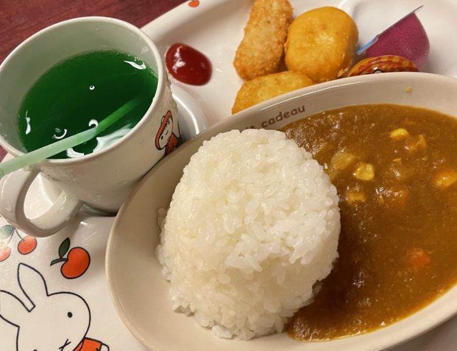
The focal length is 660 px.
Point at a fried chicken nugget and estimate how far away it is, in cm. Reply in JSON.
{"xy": [269, 88], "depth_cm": 33.9}
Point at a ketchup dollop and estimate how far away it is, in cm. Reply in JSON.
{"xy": [187, 64], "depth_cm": 36.5}
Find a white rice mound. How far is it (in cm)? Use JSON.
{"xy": [248, 233], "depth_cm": 28.4}
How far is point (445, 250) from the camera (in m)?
0.284
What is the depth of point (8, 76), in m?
0.289
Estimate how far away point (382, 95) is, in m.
0.311
